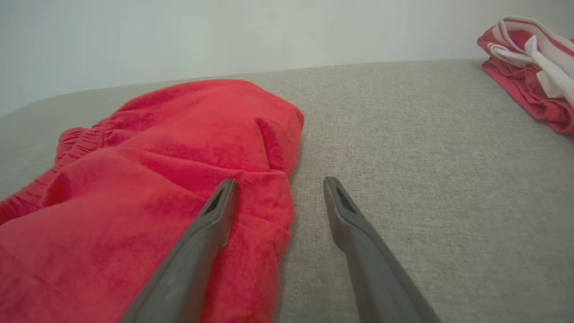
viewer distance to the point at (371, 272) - 6.4 cm
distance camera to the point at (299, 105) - 20.9 cm
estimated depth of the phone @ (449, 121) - no phone in view
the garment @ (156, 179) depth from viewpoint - 10.3 cm
